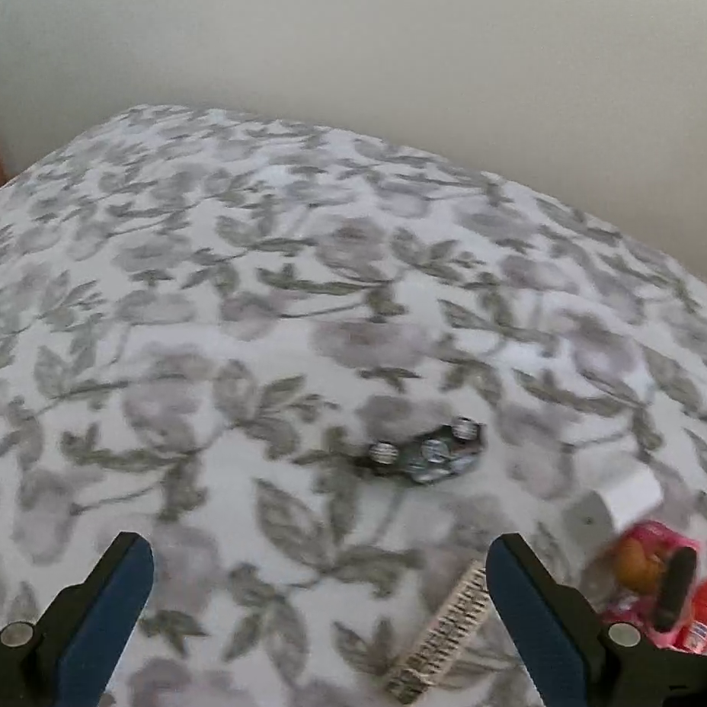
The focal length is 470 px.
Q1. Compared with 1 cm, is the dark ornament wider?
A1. Yep.

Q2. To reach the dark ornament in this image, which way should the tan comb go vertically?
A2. Up.

